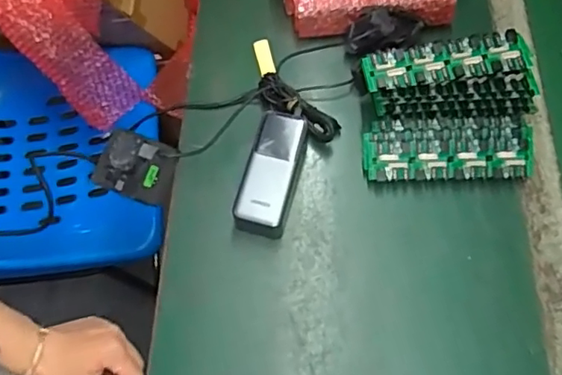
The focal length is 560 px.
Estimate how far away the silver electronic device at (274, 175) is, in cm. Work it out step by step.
Edges: (288, 115), (254, 233)
True size ≈ 13.6 cm
Size in the image = sqrt((288 - 254)^2 + (233 - 115)^2) = 123 px
Depth = focal length * true size / size in the image = 560 * 13.6 / 123 = 61.9 cm
